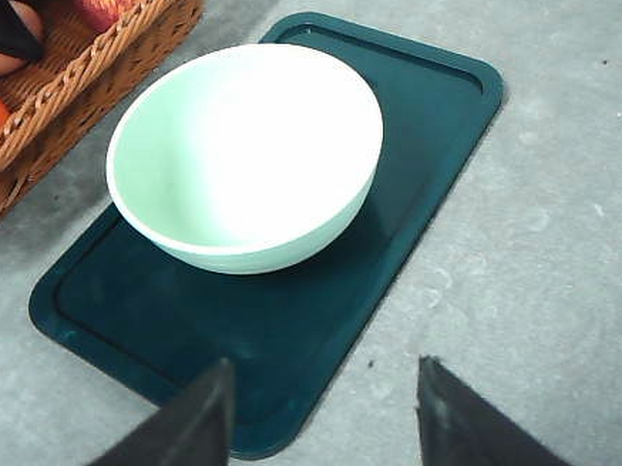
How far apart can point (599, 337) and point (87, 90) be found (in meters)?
0.309

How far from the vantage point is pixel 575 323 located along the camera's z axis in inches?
11.89

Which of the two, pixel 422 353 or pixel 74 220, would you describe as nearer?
pixel 422 353

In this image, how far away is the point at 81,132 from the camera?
40.5 centimetres

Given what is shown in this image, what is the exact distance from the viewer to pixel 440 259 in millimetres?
330

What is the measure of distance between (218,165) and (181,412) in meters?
0.264

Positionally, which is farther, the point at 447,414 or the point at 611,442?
the point at 611,442

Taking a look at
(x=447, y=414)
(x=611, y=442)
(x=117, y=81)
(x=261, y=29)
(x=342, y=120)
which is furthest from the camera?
(x=261, y=29)

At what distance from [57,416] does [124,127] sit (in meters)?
0.143

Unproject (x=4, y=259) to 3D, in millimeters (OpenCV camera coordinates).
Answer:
(-171, 15, 366)

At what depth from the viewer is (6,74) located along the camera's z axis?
0.433 meters

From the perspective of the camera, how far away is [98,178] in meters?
0.391

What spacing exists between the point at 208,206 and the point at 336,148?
76mm

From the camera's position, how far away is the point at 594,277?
0.313 metres

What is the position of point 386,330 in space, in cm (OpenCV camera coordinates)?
(3.7, 4.7, 31.3)

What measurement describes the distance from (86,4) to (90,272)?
6.75 inches

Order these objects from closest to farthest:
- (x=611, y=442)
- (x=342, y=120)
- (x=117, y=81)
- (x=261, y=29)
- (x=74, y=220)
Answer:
(x=611, y=442), (x=342, y=120), (x=74, y=220), (x=117, y=81), (x=261, y=29)

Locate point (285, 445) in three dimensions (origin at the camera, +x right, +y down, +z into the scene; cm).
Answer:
(-1.1, 9.4, 28.6)

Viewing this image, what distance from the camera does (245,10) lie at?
1.513ft

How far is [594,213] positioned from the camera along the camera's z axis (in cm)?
33.2

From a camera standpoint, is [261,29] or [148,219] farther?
[261,29]

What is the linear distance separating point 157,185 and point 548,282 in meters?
0.202

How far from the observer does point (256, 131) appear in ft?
1.175
